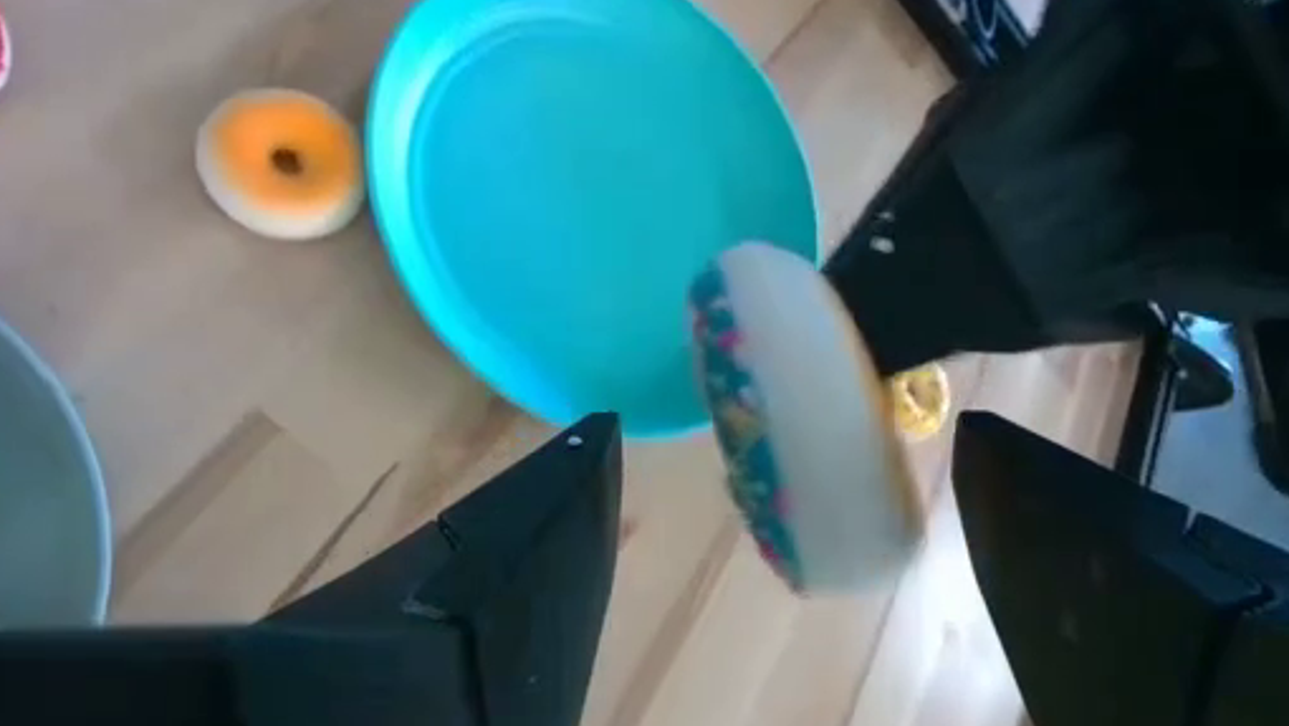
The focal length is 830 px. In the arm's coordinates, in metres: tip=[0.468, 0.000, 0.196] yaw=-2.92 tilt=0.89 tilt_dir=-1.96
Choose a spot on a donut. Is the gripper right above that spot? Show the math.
Donut: at (794, 449)
Spot straight below the gripper: (808, 463)
Gap right in the image ~ -0.011 m
Gap up in the image ~ -0.001 m
Image right, in the arm's axes = (cos(yaw), sin(yaw)) = (cos(-2.92), sin(-2.92)) = (-0.976, -0.220)
Image up, in the arm's axes = (-sin(yaw), cos(yaw)) = (0.220, -0.976)
Move = gap right * image right + gap up * image up = -0.011 * (-0.976, -0.220) + (-0.001) * (0.220, -0.976) = (0.011, 0.003) m
Goal = tip + move = (0.468, 0.000) + (0.011, 0.003) = (0.479, 0.003) m
Length of the move = sqrt(0.011**2 + 0.003**2) = 0.011 m
Lined up (within 0.02 m)? 0.011 < 0.02, so yes
